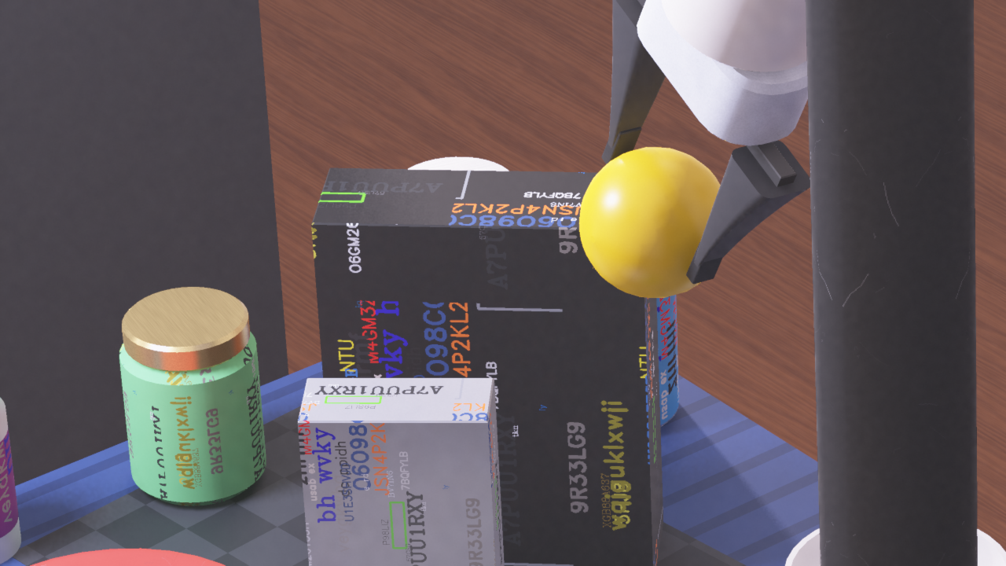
how far apart the box at x=514, y=324 and the jar at x=192, y=396
Answer:
about 0.20m
how far apart the spot at pixel x=643, y=500 and the spot at pixel x=443, y=252
Answer:
about 0.17m
how far apart the spot at pixel x=526, y=152 and the ball at x=647, y=220
Answer:
about 2.70m
how far apart the spot at pixel x=1, y=463 and the spot at pixel x=575, y=394
Answer:
about 0.30m
how far apart the spot at pixel x=869, y=365 and the spot at pixel x=370, y=35
Answer:
about 3.31m
